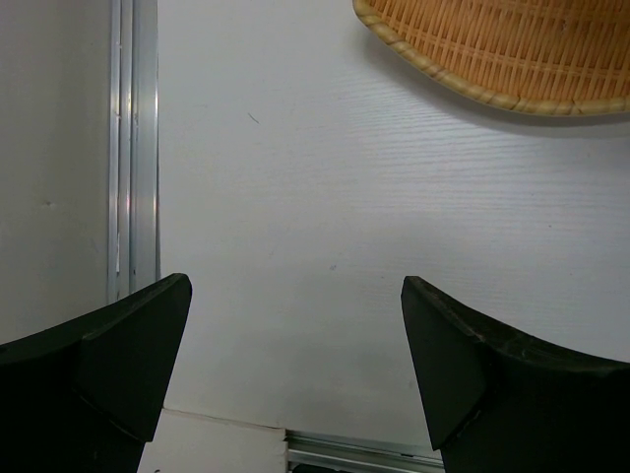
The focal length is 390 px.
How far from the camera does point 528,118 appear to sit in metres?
0.261

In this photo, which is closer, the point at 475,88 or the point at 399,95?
the point at 475,88

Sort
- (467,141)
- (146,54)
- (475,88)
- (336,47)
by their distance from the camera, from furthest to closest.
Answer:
(146,54), (336,47), (467,141), (475,88)

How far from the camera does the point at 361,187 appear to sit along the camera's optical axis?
0.960 feet

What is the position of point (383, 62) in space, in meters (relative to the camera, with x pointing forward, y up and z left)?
(0.285, 0.131, -0.056)

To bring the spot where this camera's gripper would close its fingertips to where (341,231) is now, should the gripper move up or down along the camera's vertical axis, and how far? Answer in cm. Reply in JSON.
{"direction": "up", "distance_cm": 2.4}

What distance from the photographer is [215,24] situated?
320 mm

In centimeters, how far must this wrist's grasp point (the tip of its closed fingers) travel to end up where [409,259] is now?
15.8

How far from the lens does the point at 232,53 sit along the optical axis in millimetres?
316

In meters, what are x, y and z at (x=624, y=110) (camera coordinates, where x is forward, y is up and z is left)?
(0.226, 0.076, -0.187)

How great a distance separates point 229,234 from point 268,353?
0.103 meters

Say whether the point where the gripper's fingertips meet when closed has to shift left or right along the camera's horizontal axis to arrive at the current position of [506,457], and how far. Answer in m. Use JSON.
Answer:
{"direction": "right", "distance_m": 0.044}

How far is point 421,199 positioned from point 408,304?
15.6 centimetres

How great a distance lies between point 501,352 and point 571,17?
0.869ft

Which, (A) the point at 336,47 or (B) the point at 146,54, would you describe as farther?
(B) the point at 146,54

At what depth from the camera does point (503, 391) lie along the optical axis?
72 millimetres

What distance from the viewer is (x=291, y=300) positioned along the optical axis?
1.020 feet

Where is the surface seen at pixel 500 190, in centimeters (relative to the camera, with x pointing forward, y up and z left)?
(26.7, 3.4, -13.4)

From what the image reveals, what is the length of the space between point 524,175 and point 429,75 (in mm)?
94

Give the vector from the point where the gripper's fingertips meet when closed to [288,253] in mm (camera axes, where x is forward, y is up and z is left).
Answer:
(160, 6, 10)

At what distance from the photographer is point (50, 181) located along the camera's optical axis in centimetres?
34.1

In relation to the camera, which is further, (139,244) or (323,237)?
(139,244)

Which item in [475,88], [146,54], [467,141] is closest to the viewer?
[475,88]

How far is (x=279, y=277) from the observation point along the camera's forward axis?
12.32 inches

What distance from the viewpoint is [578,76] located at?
240 millimetres

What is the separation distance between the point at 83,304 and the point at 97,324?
332mm

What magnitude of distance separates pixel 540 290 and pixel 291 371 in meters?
0.194
